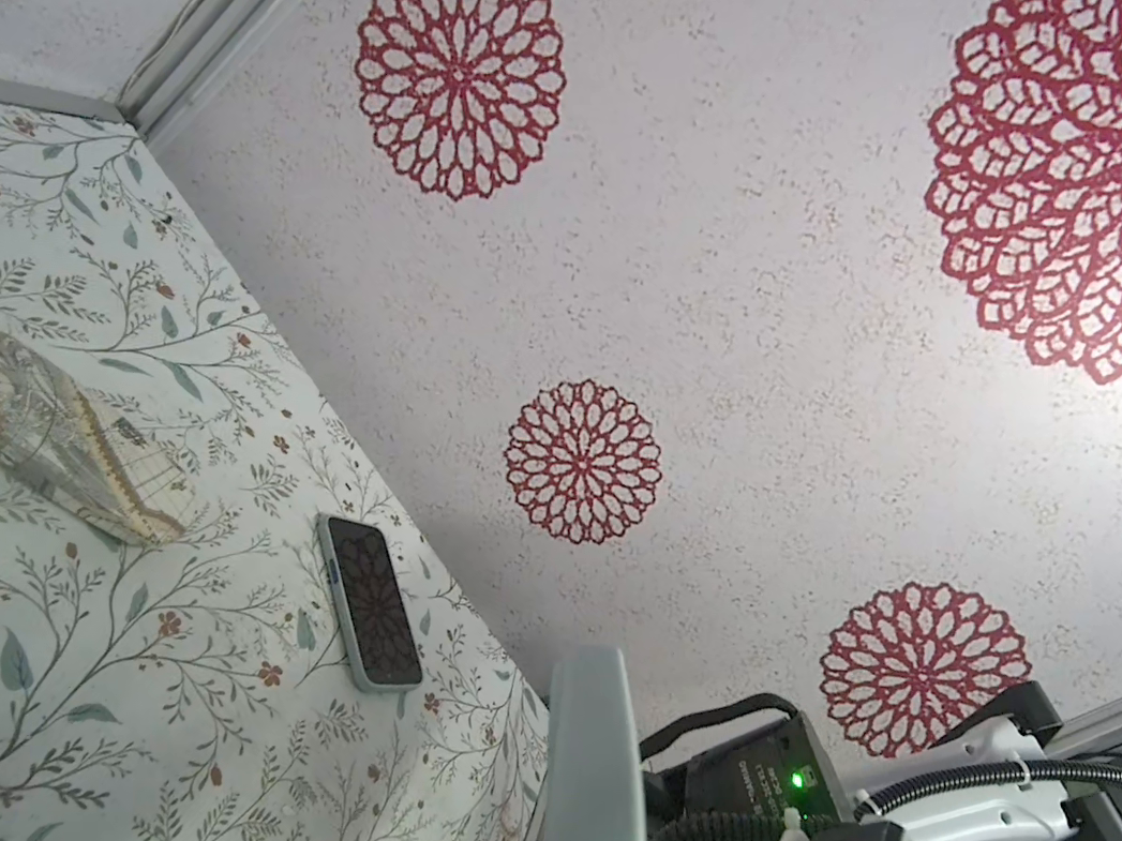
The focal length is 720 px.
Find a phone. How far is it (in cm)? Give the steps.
Position in the image: (379, 637)
Edge pixels: (351, 521), (391, 692)
Apparent size = √((391 - 351)² + (692 - 521)²) = 176 px
Real size ≈ 14.2 cm
Distance = focal length × real size / apparent size = 720 × 14.2 / 176 = 58.1 cm
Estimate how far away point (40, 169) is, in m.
0.543
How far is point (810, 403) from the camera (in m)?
0.710
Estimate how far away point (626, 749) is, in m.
0.085
